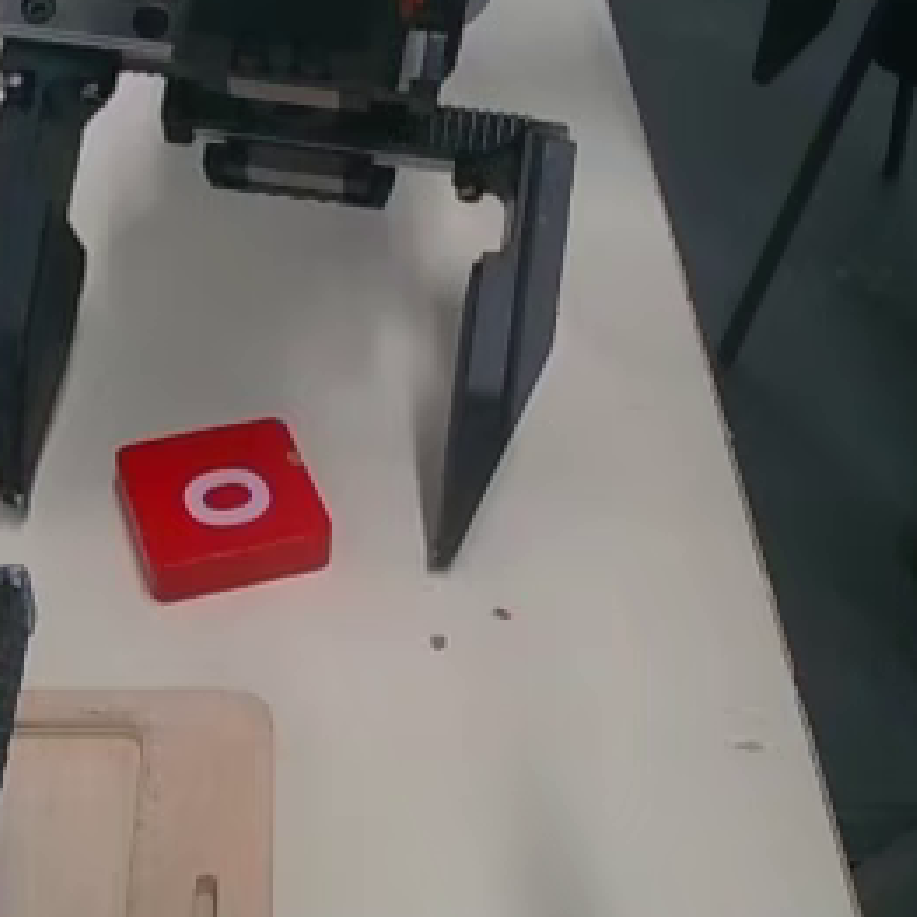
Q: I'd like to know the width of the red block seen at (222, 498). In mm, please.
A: 30
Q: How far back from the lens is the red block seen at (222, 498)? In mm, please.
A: 231
